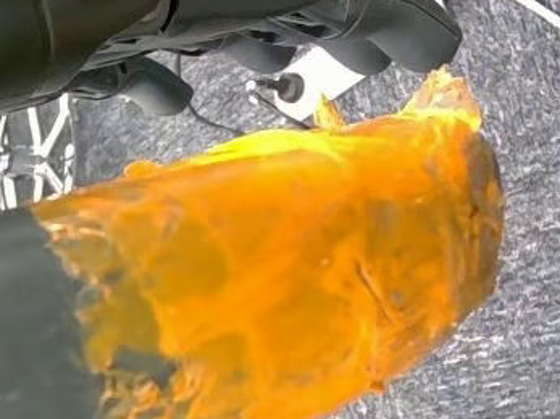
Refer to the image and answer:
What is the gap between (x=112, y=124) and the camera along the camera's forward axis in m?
1.11

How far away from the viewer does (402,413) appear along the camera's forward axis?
2.317 ft

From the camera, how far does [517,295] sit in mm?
625

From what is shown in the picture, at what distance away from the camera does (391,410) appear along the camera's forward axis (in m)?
0.72

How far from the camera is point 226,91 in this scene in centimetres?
90.9

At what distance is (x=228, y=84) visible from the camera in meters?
0.91

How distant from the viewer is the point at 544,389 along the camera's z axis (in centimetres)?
60.2

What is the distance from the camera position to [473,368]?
0.65m
